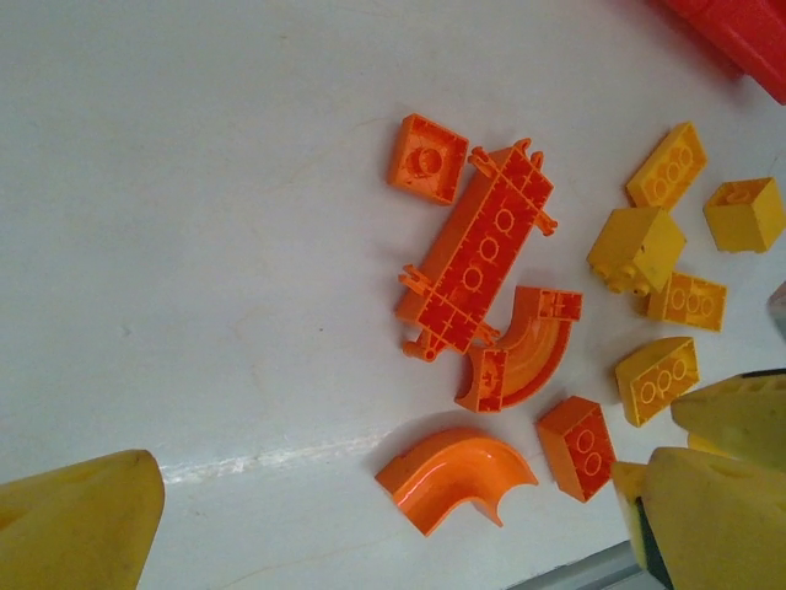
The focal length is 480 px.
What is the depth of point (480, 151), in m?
0.22
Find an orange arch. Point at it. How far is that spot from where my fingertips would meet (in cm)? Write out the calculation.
Where the fingertips would meet: at (401, 474), depth ≈ 9.4 cm
Orange arch: at (455, 473), depth ≈ 23.7 cm
Ahead = object depth − fingertip depth = 23.7 − 9.4 = 14.3 cm
Right of the fingertips ≈ 2.9 cm
Down from the fingertips ≈ 5.3 cm
Total distance = √(ahead² + right² + down²) = √(14.3² + 2.9² + 5.3²) = 15.5 cm
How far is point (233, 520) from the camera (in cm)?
19.9
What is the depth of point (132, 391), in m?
0.18
